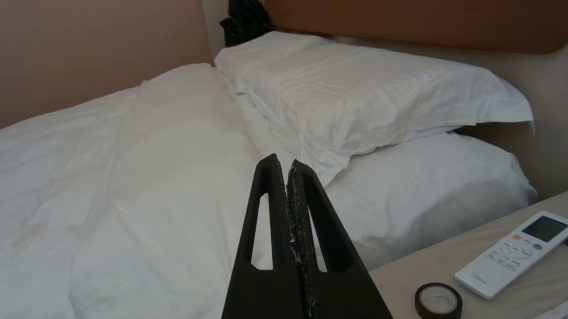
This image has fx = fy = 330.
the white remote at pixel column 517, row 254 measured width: 0.054 m
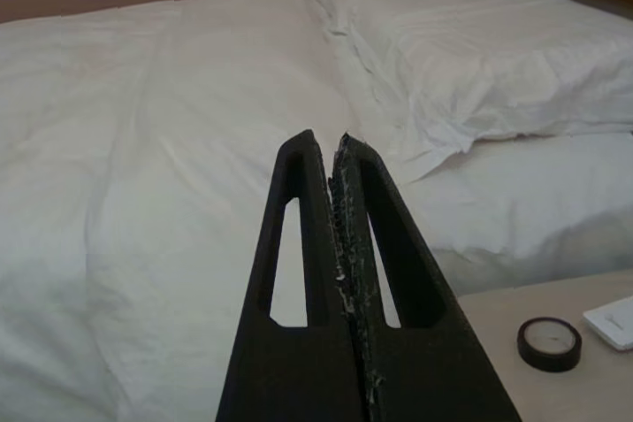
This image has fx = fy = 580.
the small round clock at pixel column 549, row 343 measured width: 0.055 m
